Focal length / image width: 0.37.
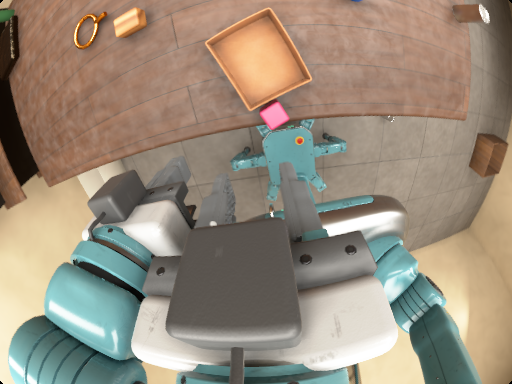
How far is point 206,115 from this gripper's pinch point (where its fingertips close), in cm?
35.0

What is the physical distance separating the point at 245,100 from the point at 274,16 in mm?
193

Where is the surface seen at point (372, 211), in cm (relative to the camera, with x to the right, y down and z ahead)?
(24.4, 4.1, 34.9)

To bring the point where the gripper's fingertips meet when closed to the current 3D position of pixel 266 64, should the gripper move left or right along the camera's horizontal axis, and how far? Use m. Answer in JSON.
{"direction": "right", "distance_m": 0.023}

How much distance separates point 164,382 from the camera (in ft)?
4.109

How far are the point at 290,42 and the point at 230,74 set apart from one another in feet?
0.478

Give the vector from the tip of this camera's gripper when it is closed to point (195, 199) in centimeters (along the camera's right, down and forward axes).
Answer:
(-51.6, 7.2, 142.0)

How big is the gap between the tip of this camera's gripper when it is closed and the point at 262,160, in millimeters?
947

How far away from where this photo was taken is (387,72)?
0.341m

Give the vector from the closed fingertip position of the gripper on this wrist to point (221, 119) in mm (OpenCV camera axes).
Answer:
(-84, -169, 282)

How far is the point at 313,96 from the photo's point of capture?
0.402 m

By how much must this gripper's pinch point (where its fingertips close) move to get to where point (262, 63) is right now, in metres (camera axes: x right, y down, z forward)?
(0.014, -0.275, 0.199)

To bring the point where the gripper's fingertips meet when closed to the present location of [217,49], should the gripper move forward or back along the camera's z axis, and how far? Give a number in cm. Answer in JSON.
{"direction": "forward", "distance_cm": 17.8}

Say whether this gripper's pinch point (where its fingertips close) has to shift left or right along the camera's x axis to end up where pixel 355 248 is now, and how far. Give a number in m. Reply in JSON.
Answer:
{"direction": "right", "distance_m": 0.038}

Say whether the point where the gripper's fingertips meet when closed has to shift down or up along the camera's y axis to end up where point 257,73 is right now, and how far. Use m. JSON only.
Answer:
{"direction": "up", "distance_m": 0.256}

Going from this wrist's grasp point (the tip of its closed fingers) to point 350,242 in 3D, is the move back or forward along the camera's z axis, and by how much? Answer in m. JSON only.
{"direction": "back", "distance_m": 0.092}

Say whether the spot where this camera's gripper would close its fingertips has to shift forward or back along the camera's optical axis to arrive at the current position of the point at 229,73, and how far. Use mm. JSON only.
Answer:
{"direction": "forward", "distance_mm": 196}

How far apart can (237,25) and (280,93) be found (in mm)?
172

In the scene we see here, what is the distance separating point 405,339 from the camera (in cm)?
122.4

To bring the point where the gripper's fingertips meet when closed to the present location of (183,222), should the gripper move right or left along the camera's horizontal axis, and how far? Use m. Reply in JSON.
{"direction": "left", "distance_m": 0.048}
